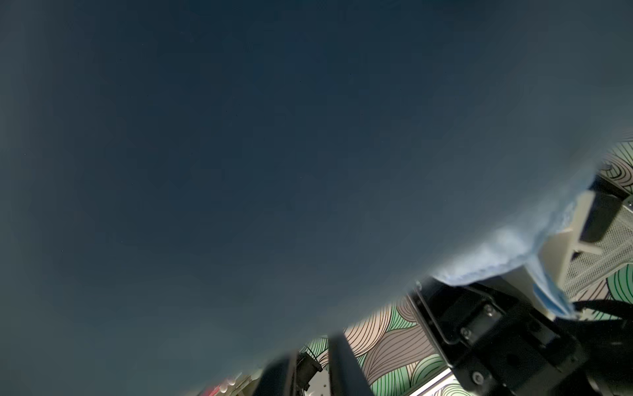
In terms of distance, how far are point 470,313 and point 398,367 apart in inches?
30.13

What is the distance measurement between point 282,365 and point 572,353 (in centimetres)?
16.8

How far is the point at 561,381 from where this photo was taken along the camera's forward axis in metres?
0.127

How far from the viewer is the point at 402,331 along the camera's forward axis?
0.744 meters

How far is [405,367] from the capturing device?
73.5 cm

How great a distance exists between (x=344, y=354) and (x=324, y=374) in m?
0.586

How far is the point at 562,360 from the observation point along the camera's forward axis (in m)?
0.125

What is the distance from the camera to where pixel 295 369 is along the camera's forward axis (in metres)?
0.073

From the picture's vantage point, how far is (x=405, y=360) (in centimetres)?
73.6

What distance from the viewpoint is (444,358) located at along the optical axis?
0.483 feet

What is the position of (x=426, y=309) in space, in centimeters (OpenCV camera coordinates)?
(7.9, 6.8, 15.2)

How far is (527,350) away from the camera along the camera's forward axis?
13.4 centimetres

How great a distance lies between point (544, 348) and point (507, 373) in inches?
1.02

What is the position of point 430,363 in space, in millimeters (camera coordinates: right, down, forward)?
(377, 475, 704)

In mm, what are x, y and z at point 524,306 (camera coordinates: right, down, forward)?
(134, 60, 139)

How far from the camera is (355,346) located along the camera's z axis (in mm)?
807
